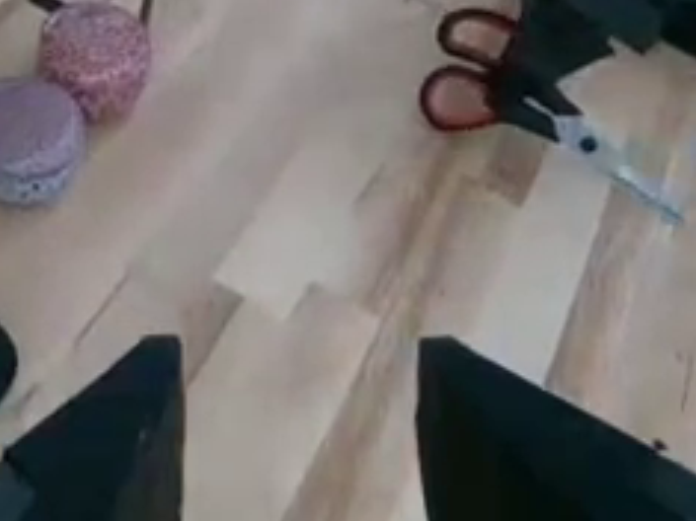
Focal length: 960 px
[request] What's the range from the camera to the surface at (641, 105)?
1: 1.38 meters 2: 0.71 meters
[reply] 2
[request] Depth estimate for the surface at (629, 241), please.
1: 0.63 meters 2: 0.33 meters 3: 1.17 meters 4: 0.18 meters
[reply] 1
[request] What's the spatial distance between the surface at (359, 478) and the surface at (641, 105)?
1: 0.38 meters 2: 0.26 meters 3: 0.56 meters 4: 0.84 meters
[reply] 1
